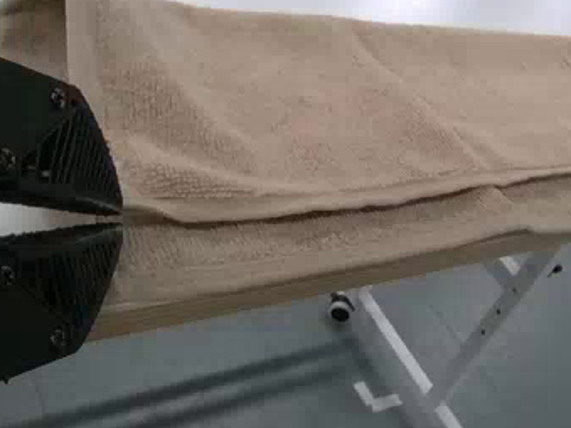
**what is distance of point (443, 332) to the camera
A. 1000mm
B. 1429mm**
B

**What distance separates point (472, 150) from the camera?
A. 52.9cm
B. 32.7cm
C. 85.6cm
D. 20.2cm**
B

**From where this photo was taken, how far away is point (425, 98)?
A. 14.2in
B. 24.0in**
A

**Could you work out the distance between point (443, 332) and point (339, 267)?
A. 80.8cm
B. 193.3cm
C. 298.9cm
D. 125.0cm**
D

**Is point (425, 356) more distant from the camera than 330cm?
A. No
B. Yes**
A

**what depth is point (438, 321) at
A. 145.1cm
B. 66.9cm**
A

